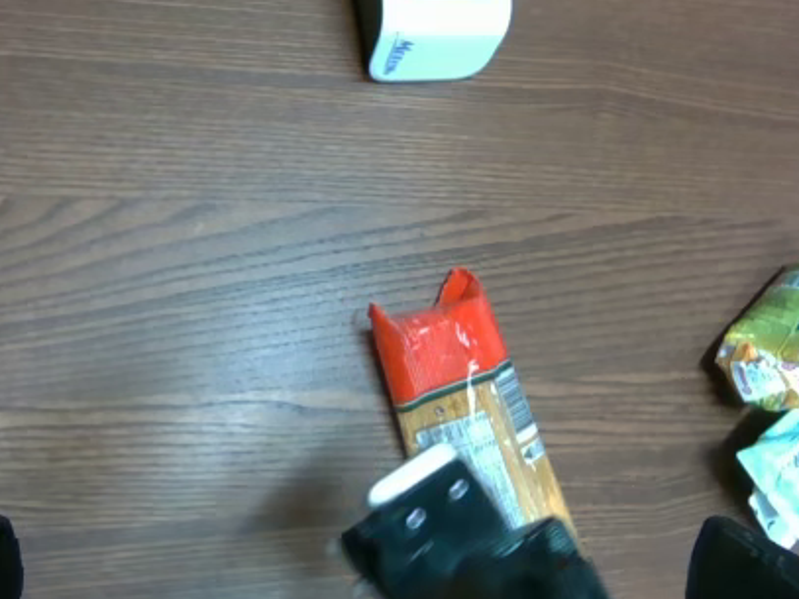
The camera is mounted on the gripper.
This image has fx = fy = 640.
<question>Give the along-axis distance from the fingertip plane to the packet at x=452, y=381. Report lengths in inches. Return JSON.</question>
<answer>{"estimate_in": 10.5}</answer>
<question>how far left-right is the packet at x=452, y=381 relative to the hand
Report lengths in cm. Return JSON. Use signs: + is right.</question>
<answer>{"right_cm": 6.6}</answer>
